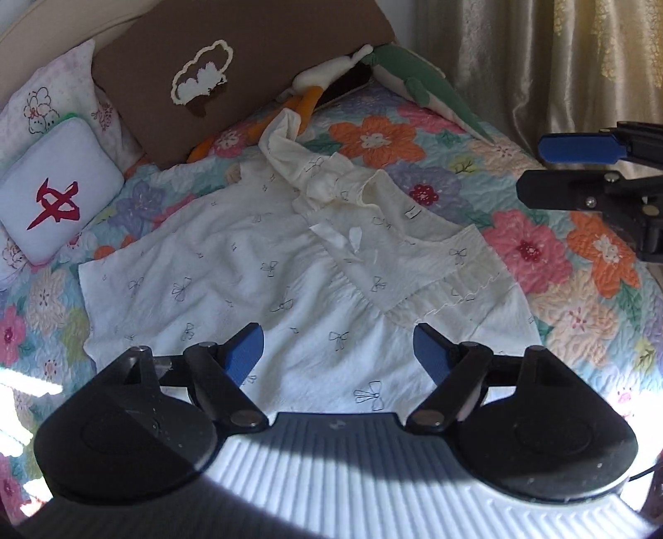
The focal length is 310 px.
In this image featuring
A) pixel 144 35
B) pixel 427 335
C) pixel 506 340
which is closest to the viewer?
pixel 427 335

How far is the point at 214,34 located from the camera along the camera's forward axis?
0.46 m

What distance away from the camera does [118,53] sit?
415mm

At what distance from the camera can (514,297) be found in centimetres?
36.6

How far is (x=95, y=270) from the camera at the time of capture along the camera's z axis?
0.45 metres

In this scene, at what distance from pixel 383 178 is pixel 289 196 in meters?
0.16

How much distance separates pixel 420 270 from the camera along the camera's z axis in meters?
0.42

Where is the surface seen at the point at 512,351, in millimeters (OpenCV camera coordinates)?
(227, 123, 336)

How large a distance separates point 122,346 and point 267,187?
1.201 feet

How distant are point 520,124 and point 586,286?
58.7 cm

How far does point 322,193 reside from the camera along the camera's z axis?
47.3 centimetres

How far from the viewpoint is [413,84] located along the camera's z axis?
57.0 cm

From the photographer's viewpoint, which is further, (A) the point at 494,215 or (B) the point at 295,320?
(A) the point at 494,215

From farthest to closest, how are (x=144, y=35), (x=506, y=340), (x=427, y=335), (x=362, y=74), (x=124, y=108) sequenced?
(x=362, y=74) → (x=124, y=108) → (x=144, y=35) → (x=506, y=340) → (x=427, y=335)

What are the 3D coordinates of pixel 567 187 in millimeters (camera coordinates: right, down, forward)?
(101, -30, 103)

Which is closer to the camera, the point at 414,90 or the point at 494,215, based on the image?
the point at 494,215

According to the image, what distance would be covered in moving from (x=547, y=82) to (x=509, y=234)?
0.53 m

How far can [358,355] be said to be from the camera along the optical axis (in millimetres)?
362

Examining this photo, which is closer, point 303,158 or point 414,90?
point 303,158

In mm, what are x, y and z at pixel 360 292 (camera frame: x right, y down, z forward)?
(34, 49, 407)

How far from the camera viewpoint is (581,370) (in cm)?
30.2

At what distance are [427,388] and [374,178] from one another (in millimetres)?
330

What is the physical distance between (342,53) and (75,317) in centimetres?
80.0
